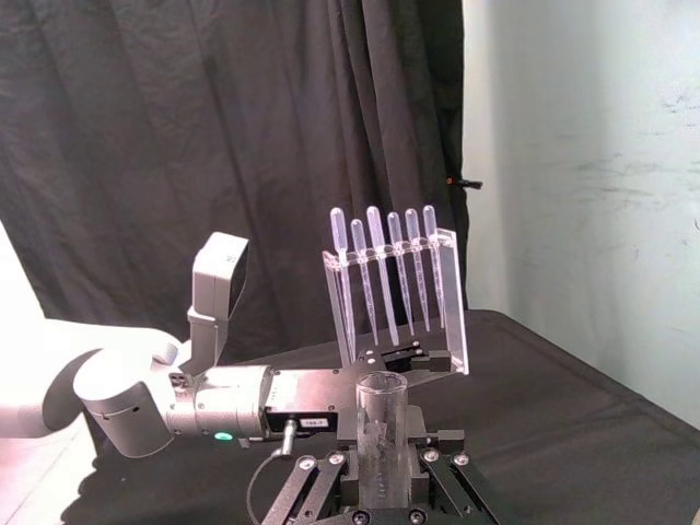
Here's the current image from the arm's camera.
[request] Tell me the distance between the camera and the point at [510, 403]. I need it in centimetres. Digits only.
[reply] 49.7
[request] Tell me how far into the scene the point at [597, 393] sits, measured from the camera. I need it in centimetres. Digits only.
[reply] 48.2
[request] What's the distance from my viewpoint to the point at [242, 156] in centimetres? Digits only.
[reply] 112.9
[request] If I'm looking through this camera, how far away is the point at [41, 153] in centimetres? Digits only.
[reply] 112.0
